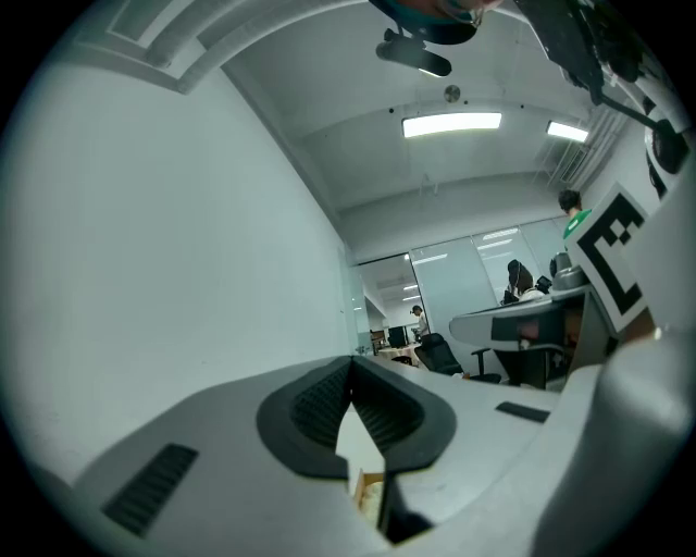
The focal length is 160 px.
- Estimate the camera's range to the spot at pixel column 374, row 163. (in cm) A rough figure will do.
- Somewhere near 200 cm.
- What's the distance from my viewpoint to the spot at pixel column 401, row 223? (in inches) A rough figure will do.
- Approximately 100 in.
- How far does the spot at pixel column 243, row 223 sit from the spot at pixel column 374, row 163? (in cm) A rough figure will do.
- approx 214 cm
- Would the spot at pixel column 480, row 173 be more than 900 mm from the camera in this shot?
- Yes
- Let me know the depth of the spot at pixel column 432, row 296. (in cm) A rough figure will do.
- Estimated at 206 cm.
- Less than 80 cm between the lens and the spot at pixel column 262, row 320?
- Yes
